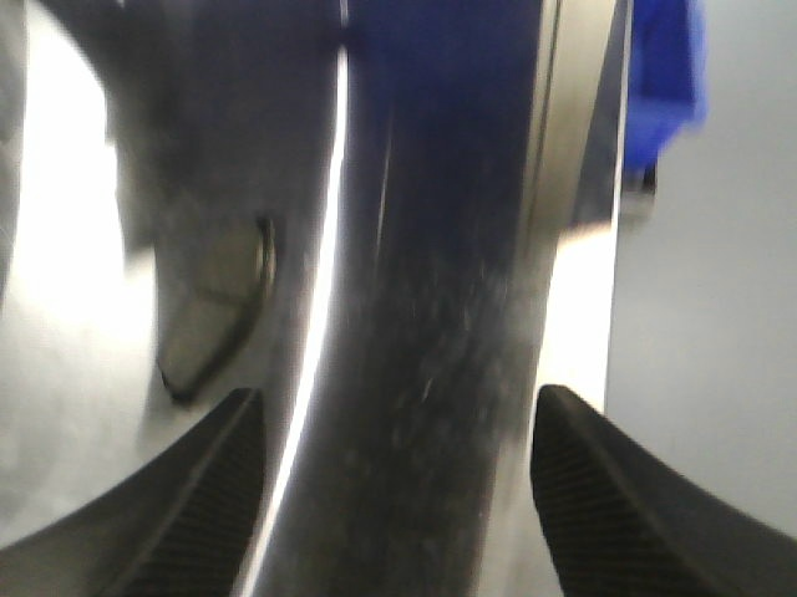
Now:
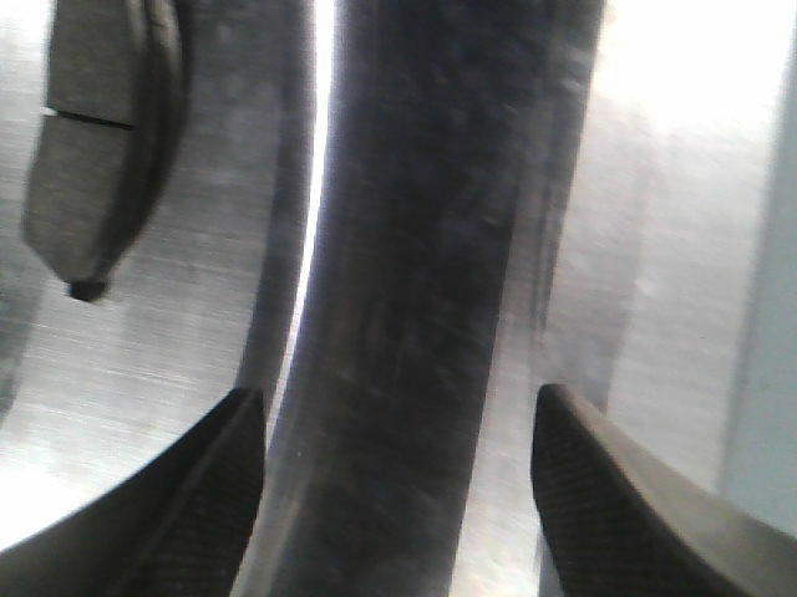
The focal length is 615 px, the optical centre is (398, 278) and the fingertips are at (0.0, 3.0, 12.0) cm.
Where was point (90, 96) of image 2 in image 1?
[226, 286]
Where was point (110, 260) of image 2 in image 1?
[205, 379]
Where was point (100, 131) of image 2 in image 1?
[221, 305]
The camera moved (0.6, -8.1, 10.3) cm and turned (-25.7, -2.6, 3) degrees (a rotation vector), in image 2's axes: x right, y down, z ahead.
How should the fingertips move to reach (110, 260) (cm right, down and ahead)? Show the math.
Match in image 1: (205, 379)
Lens distortion: small
With the camera's turn undone = (205, 379) rotated by (25.7, 2.6, -3) degrees = (229, 108)
Shift in y = 108 - 260 = -152 px
Pixels from centre = 108 - 278 = -170 px
Depth = (focal length * move down - pixels from centre * move ahead) / shift = (615 * (-8.1) - (-170) * 10.3) / (-152) = (-4981.5 - (-1751)) / (-152) = -3230.5 / (-152) = 21.3 cm
Right of the camera = (x - centre x) * depth / focal length = (110 - 398) * 21.3 / 615 = -10.0 cm
Down from the camera = (y - centre y) * depth / focal length = (260 - 278) * 21.3 / 615 = -0.6 cm
Offset = (right, down, depth) - fingertips = (-10.0, -0.6, 21.3) - (0.0, 3.0, 12.0) = (-10.0, -3.6, 9.3) cm
Between the fingers? no
